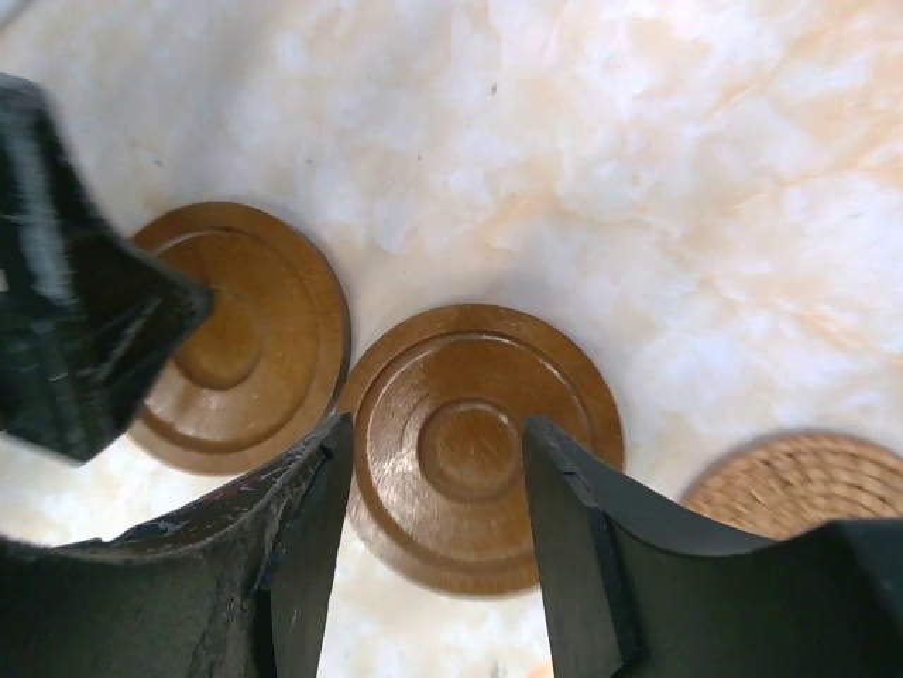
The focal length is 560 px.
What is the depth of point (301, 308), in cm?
21.4
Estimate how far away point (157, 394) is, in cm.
22.9
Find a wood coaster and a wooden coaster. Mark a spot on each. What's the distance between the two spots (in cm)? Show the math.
Wood coaster: at (443, 391), depth ≈ 20.7 cm
Wooden coaster: at (792, 483), depth ≈ 19.5 cm
Gap across the image ≈ 12.8 cm
Depth gap = 20.7 − 19.5 = 1.2 cm
Total distance = √(gap across the image² + depth gap²) = √(12.8² + 1.2²) = 12.9 cm
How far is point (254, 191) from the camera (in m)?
0.23
